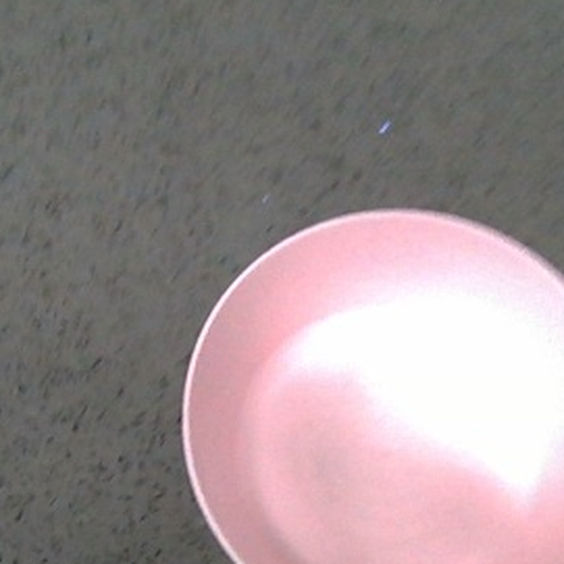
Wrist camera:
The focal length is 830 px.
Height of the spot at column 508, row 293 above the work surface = 3.1cm.
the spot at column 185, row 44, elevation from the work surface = 0.0cm.
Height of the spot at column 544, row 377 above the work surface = 2.1cm.
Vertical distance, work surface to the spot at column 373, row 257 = 3.2cm.
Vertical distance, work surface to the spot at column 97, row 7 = 0.0cm.
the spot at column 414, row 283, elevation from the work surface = 2.3cm.
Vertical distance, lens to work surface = 24.9cm.
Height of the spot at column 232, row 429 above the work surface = 1.9cm.
